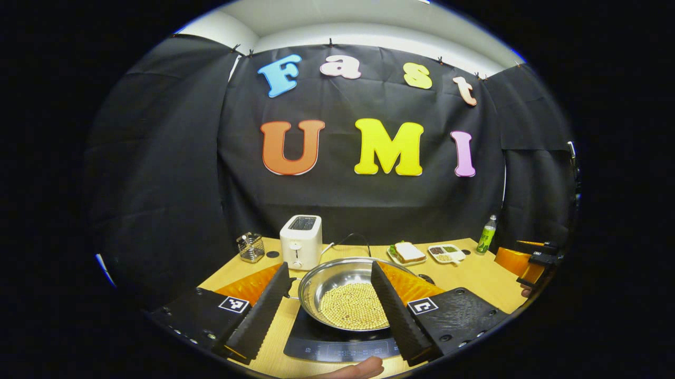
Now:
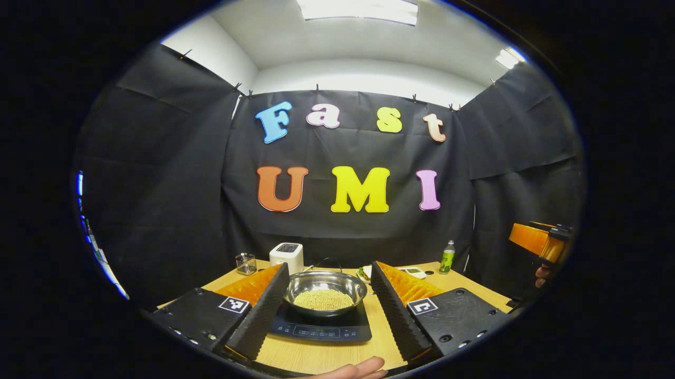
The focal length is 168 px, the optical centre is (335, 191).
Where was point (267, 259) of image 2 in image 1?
[277, 237]
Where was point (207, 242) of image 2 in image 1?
[204, 220]
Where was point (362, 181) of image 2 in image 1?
[391, 137]
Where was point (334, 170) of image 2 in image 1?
[358, 123]
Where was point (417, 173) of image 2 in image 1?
[452, 134]
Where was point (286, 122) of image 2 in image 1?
[294, 74]
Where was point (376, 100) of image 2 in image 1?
[400, 56]
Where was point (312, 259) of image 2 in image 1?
[334, 233]
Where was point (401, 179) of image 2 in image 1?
[435, 139]
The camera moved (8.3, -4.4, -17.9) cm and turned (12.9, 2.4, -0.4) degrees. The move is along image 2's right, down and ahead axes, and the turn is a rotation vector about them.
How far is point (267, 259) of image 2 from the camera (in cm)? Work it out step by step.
Same point in image 1: (277, 237)
Lens distortion: too large to triangulate
Estimated depth ≈ 88.6 cm
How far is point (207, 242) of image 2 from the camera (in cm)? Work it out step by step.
Same point in image 1: (204, 220)
Lens distortion: too large to triangulate
Estimated depth ≈ 72.8 cm
